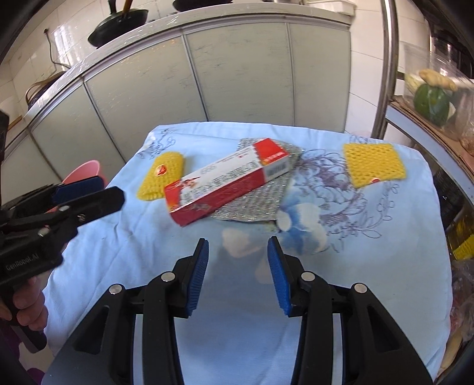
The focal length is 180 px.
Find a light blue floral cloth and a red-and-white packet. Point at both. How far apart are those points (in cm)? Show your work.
Light blue floral cloth: at (379, 235), depth ≈ 13.8 cm
Red-and-white packet: at (200, 193), depth ≈ 17.3 cm
Offset across the image ≈ 18.2 cm
Depth offset = 17.3 − 13.8 = 3.5 cm
Total distance = √(offset across the image² + depth offset²) = √(18.2² + 3.5²) = 18.5 cm
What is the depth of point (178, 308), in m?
0.063
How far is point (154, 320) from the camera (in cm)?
4.9
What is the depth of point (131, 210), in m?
0.220
